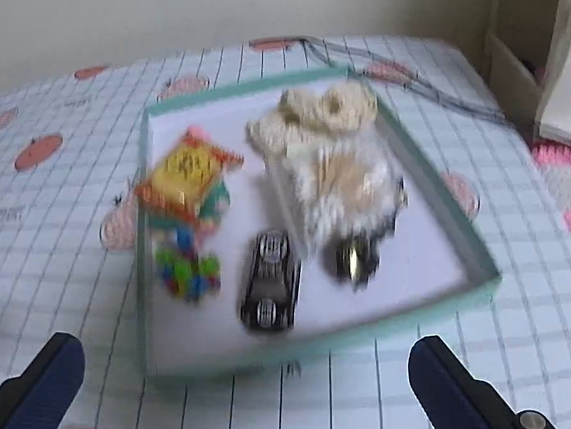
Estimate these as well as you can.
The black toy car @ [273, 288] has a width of 3.1cm.
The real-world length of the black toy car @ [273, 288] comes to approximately 6.6cm.
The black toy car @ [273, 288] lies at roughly 23.4cm from the camera.
